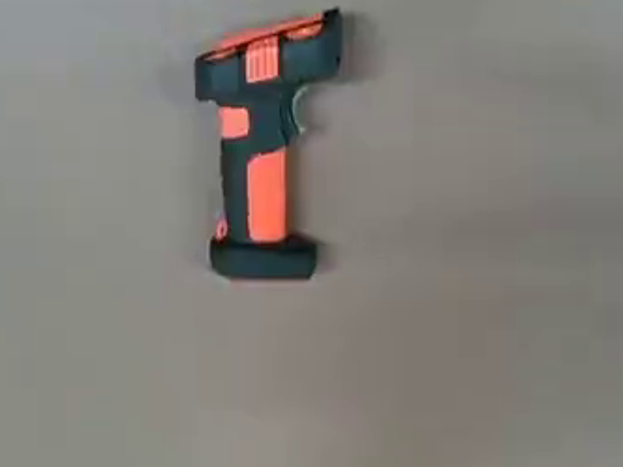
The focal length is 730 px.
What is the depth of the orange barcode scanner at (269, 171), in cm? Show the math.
True size: about 17.5 cm
Opposite edges: (269, 27), (269, 278)
Size in pixels = 278 - 27 = 251 px
Distance from the camera = focal length * true size / size in pixels = 730 * 17.5 / 251 = 50.9 cm
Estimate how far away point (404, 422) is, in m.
0.599
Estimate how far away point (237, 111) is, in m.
0.491
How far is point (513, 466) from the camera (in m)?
0.611
